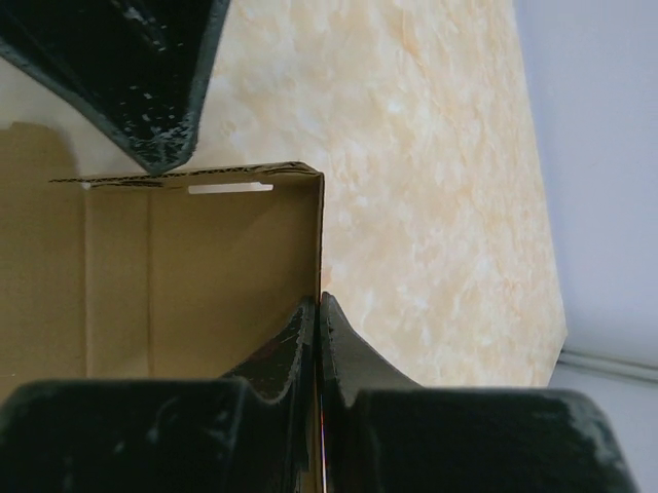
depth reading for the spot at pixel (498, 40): 43.9 cm
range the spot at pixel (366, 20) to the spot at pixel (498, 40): 23.4 cm
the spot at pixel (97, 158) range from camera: 16.5 cm
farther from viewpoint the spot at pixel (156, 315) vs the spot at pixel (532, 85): The spot at pixel (532, 85)
